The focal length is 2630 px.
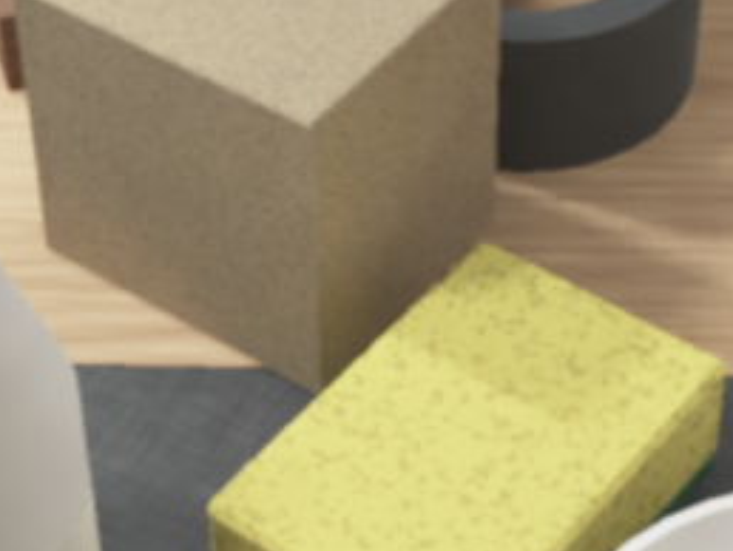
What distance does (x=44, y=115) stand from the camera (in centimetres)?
68.2

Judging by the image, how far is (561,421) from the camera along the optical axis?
0.62m

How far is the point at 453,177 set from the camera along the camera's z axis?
0.69 meters

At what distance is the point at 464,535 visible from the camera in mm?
601

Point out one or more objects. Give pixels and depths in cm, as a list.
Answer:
- box (262,103): 62.2 cm

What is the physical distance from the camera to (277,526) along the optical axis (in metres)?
0.60
